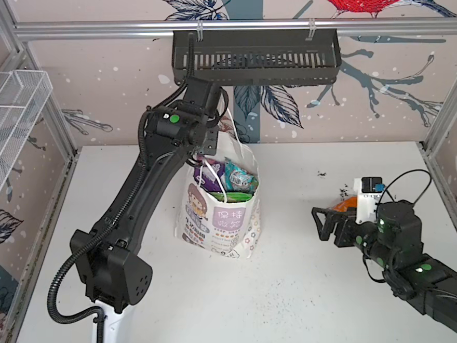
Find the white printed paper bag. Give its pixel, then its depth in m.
(229, 229), 0.845 m
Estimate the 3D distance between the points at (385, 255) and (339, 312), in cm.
29.2
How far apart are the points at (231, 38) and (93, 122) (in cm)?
53.5
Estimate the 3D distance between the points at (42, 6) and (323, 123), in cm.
84.3
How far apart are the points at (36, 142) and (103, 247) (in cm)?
65.4
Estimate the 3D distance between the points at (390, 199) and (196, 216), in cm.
59.1
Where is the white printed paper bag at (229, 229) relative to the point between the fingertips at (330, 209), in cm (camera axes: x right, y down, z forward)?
-22.1, 4.6, 1.4
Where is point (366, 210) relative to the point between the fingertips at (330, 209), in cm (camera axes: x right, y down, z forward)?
4.4, -0.6, -10.2
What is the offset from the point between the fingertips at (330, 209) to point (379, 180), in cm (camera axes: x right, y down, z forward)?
6.7, -6.4, -10.9
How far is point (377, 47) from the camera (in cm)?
101.2
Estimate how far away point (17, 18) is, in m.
0.933
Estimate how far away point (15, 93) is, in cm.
92.1
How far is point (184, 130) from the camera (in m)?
0.586
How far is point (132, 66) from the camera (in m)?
1.058
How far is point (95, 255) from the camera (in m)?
0.575
